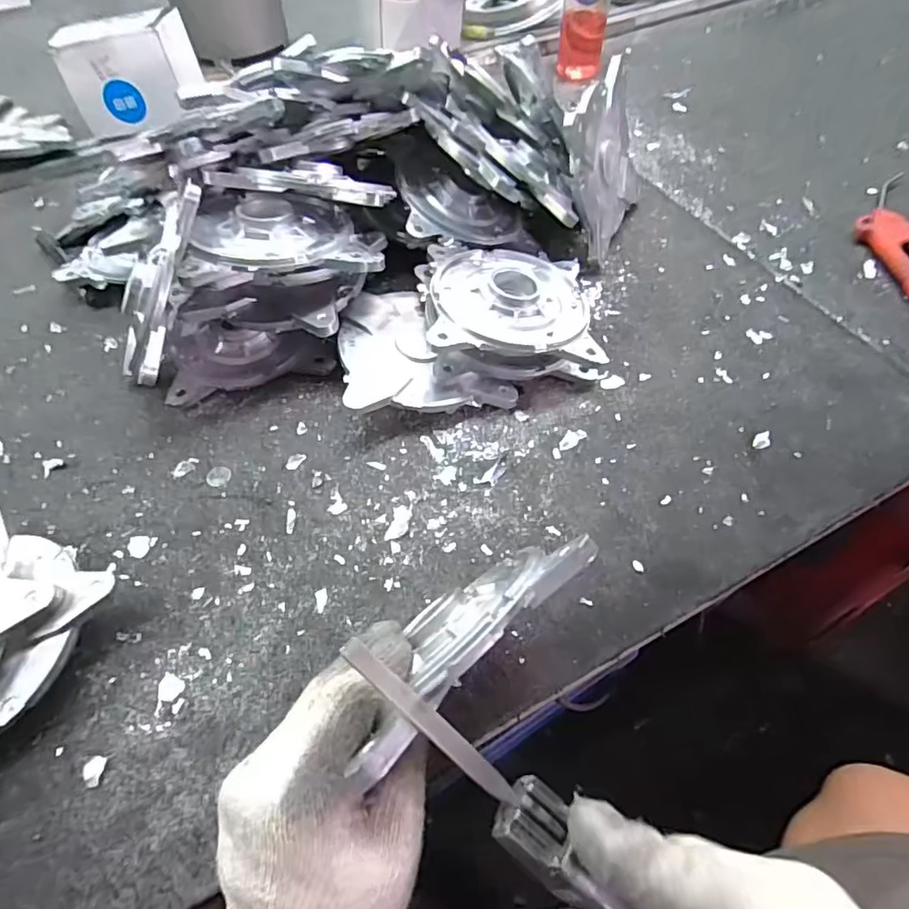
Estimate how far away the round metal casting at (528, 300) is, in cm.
48.7
